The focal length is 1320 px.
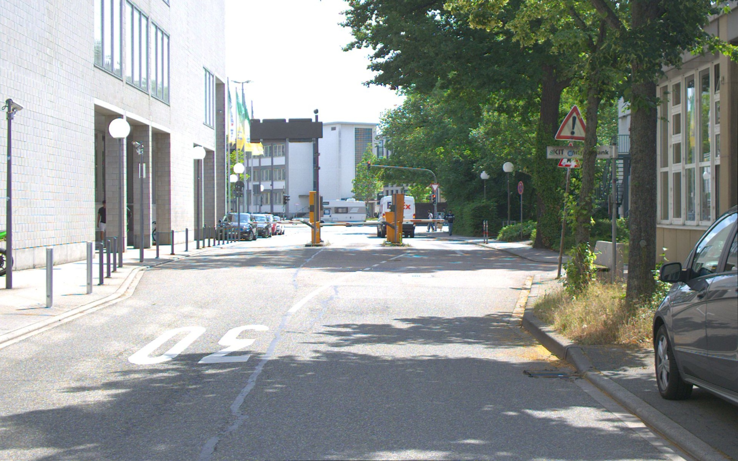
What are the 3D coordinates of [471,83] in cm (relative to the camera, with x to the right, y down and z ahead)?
(350, -468, 4372)

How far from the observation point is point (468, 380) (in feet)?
39.5

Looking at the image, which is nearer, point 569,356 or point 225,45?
point 569,356

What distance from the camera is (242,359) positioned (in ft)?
43.9

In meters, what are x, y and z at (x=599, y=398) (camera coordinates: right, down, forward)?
(1.97, 1.45, 11.13)

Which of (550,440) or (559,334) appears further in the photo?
(559,334)

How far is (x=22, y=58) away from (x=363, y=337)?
715 inches

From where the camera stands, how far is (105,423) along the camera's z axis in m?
9.45

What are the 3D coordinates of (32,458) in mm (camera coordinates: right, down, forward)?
(-2049, 1421, 8074)

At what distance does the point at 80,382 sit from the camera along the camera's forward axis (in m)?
11.9

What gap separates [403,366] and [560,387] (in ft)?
6.28

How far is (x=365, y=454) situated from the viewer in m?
8.30

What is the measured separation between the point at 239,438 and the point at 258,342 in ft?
20.5

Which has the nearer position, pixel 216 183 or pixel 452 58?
pixel 452 58

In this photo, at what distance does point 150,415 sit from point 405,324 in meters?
7.94

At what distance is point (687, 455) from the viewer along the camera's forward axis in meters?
8.47

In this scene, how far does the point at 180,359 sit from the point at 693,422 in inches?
234

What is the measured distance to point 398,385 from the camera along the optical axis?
11.6m

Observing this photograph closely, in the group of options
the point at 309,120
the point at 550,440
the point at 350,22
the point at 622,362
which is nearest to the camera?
the point at 550,440

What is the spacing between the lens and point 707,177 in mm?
26115

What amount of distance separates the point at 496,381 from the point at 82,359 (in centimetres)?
447

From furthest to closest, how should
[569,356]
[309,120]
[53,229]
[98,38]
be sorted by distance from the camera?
[309,120]
[98,38]
[53,229]
[569,356]

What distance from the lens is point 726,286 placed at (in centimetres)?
903
